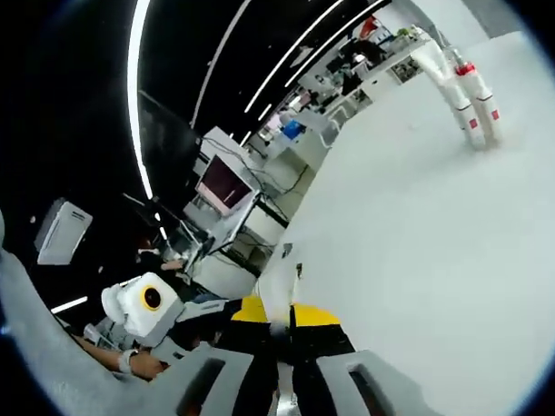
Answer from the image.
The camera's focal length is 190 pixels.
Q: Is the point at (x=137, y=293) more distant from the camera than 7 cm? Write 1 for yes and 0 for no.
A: 1
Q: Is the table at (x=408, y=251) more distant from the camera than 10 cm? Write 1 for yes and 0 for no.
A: 1
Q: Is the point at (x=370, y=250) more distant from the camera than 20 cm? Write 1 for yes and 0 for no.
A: 1
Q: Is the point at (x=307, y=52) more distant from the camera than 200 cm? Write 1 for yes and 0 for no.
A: 1
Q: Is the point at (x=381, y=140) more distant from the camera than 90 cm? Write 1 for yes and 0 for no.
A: 0
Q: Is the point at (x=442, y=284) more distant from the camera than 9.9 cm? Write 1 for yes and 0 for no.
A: 1
